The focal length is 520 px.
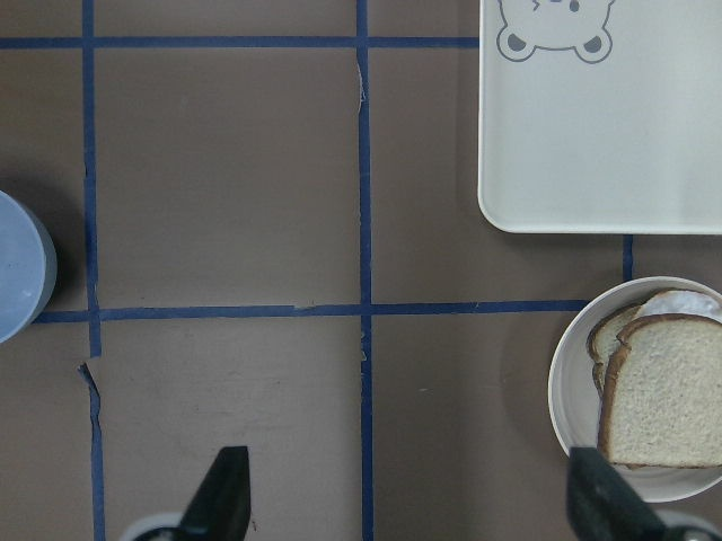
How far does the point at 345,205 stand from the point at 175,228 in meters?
0.152

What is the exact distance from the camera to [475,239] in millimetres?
474

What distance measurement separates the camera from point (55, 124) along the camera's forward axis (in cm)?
45.8

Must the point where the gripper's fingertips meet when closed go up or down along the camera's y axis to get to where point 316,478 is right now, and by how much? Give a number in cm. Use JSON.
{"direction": "down", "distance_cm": 12.9}

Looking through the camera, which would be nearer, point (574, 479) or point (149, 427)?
point (574, 479)

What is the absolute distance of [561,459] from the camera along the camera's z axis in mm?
483

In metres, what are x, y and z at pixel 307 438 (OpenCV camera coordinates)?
(-0.051, 0.150, 0.471)

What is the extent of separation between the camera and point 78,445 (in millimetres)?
464

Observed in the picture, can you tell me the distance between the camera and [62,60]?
45.8 centimetres

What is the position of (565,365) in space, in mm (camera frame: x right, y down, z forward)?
(184, 85, 478)

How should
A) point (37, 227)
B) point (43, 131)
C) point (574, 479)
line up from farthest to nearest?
point (43, 131) → point (37, 227) → point (574, 479)

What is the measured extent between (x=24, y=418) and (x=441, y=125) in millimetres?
454

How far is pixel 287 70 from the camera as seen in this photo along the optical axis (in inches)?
18.31

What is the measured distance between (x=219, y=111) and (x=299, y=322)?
0.201 metres

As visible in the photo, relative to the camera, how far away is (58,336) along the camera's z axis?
0.462 meters

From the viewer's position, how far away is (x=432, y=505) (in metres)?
0.477

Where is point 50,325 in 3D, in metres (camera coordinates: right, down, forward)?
(-0.277, 0.046, 0.461)

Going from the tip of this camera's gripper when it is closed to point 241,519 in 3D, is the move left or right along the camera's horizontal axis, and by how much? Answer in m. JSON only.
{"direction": "left", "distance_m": 0.045}

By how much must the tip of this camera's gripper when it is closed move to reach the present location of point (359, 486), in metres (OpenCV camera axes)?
(-0.017, 0.136, 0.314)

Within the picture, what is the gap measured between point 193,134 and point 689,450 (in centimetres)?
51.7

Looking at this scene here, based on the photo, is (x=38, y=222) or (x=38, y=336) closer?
(x=38, y=222)

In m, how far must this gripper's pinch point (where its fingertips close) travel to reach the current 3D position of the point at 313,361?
0.316

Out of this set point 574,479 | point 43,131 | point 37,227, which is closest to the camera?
point 574,479

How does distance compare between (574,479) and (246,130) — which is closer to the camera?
(574,479)

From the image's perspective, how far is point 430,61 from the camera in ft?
1.539

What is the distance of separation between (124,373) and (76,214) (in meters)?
0.147

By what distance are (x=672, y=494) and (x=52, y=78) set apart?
2.173ft
